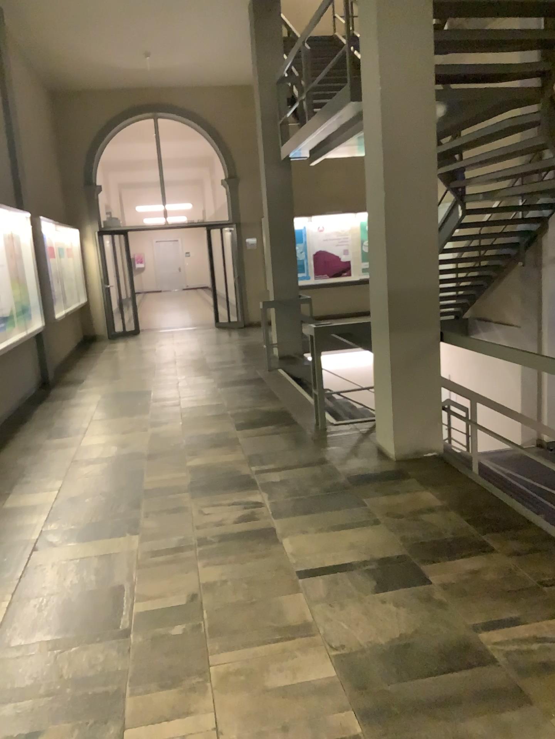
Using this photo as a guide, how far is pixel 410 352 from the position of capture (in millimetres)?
4324

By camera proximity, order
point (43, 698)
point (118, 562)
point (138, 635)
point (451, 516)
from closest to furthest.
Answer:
point (43, 698)
point (138, 635)
point (118, 562)
point (451, 516)

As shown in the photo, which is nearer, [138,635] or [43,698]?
[43,698]

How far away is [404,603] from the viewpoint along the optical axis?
2.63 m

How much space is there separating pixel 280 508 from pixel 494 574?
1310 millimetres

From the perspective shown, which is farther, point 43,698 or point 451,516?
point 451,516

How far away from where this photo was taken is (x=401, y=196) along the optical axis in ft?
13.5

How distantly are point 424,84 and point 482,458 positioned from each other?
242cm

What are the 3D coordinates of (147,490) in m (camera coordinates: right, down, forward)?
(-0.85, 0.85, 4.10)

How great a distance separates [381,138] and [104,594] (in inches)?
124

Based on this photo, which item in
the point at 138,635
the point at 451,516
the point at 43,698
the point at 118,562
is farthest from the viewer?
the point at 451,516

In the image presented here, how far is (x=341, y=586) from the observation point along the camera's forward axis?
2.80 m

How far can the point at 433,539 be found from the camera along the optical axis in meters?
3.17

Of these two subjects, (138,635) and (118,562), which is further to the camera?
(118,562)

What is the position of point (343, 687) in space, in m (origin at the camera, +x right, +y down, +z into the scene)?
(0.24, 1.13, 2.16)

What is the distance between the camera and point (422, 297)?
13.8 feet

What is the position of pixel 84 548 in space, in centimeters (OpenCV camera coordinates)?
(-103, 101, 334)

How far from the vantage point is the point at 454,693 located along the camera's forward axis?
6.89 ft

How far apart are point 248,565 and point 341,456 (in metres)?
1.57

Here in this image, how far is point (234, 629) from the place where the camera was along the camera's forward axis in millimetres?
2535

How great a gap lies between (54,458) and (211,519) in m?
1.90

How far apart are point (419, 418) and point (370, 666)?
7.64ft

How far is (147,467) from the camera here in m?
4.54
